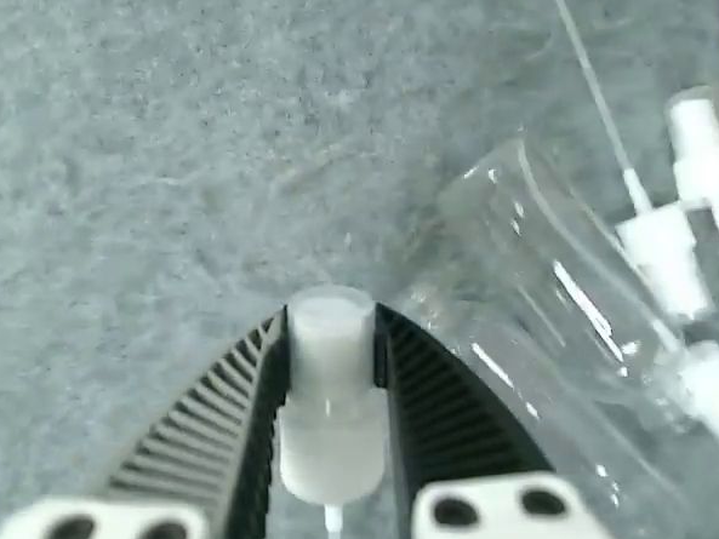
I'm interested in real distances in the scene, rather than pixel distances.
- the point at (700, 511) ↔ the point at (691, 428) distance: 3 cm
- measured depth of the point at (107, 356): 22 cm
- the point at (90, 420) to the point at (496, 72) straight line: 21 cm
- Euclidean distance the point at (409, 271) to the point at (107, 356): 13 cm
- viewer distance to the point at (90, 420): 22 cm
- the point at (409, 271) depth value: 22 cm
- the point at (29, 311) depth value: 23 cm
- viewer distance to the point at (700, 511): 19 cm
